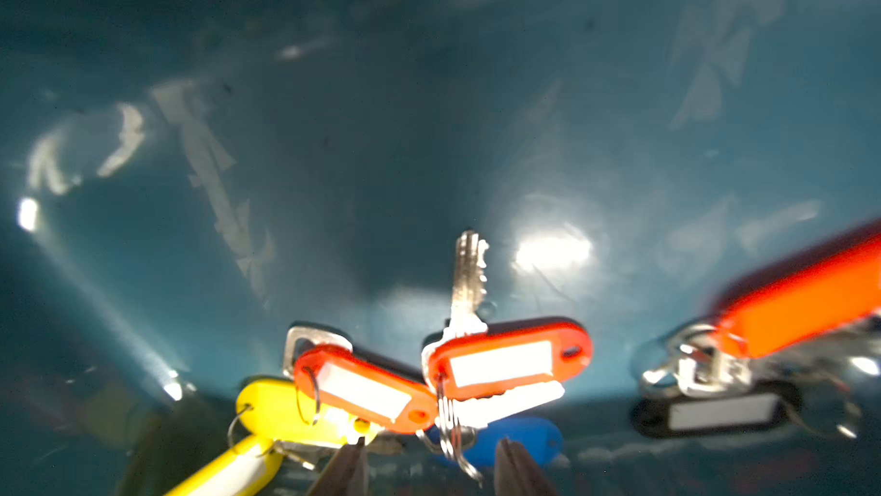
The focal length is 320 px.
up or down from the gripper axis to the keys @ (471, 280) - Up
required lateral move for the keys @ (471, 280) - Right
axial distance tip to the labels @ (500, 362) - 0.9 inches
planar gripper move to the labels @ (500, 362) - Right by 1.0 inches, up by 0.7 inches
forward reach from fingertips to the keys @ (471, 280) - 1.0 inches
